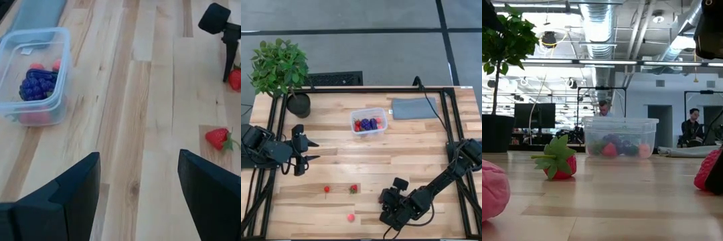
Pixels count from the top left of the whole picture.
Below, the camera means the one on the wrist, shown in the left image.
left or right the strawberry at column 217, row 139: Right.
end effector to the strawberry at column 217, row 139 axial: 0.198 m.
